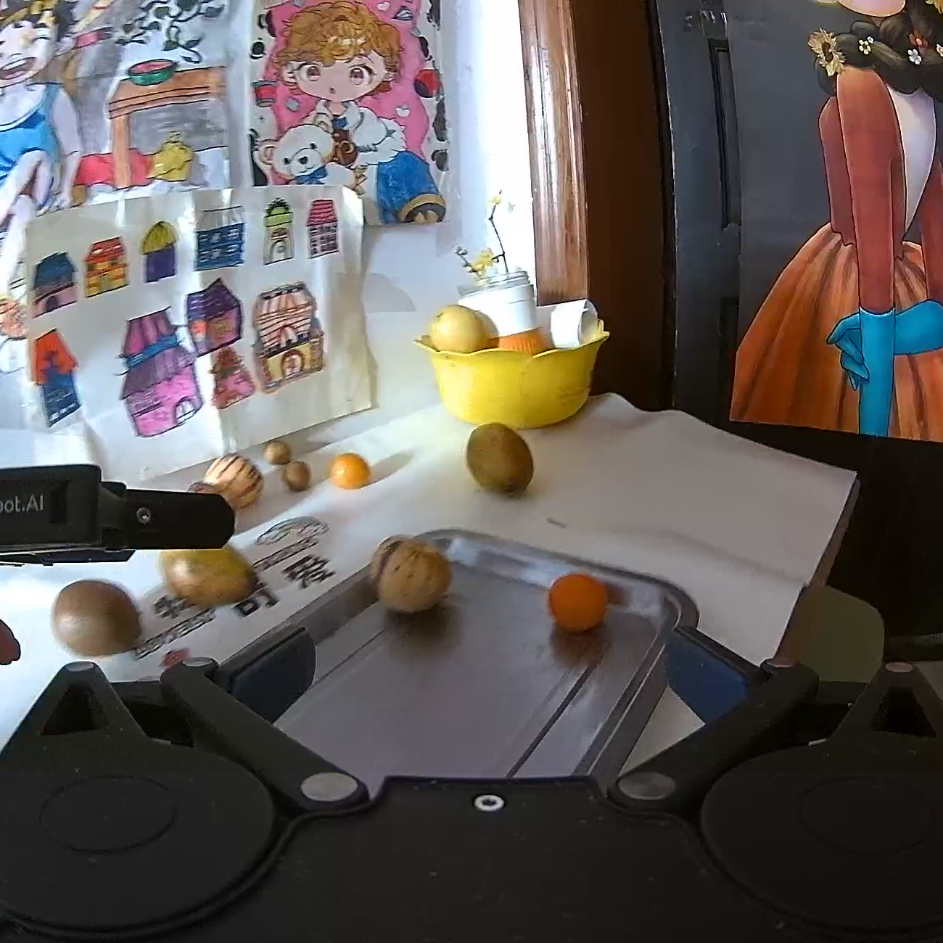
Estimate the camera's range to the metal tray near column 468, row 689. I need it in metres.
0.256 metres
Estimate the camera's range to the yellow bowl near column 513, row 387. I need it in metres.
0.518 metres
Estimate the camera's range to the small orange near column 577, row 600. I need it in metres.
0.281 metres
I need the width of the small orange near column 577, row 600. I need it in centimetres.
3.2 centimetres
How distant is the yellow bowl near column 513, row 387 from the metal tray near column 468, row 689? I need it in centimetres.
33.2 centimetres
